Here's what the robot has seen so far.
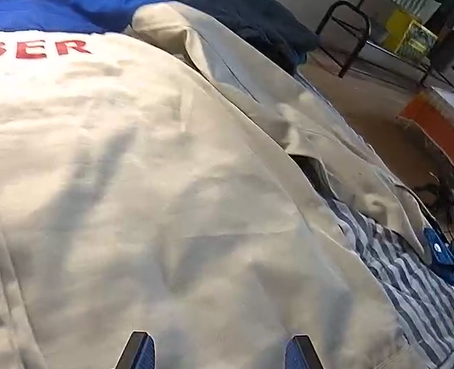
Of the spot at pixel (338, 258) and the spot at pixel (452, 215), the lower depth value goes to the spot at pixel (338, 258).
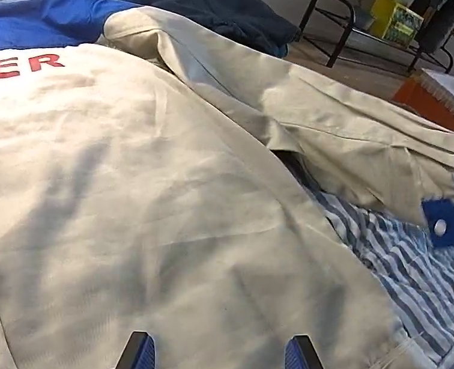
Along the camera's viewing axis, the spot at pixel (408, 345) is 27.3 centimeters out.
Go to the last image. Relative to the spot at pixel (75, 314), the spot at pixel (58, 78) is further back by 20.7 centimeters.
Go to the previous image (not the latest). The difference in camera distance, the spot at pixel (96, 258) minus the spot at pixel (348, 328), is -4.5 centimeters.
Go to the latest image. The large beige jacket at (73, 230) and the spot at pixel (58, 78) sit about 25.2 centimeters from each other.
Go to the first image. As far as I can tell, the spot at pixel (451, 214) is 143.1 centimeters from the camera.
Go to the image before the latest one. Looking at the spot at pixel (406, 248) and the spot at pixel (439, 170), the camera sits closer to the spot at pixel (406, 248).
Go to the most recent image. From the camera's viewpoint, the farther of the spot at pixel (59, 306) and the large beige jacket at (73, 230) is the large beige jacket at (73, 230).
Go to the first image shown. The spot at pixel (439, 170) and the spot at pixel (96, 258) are 191.7 centimeters apart.
